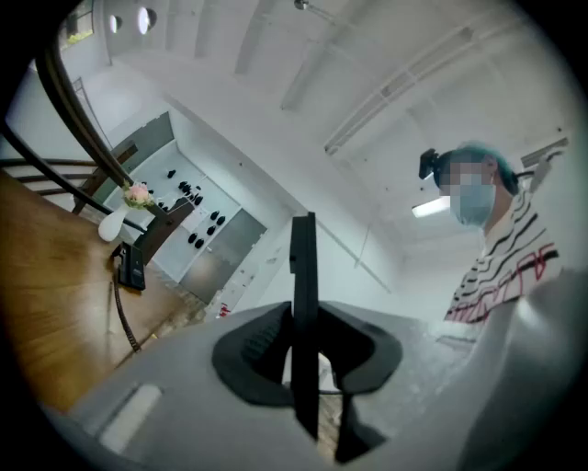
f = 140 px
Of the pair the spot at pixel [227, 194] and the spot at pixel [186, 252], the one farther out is the spot at pixel [227, 194].
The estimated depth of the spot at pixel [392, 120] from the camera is 152 centimeters.
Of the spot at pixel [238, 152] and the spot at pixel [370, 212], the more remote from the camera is the spot at pixel [370, 212].
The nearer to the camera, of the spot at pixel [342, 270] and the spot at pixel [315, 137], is the spot at pixel [342, 270].
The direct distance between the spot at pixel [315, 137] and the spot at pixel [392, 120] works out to 143 centimeters.
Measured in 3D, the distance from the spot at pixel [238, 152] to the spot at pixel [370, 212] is 260 centimeters.
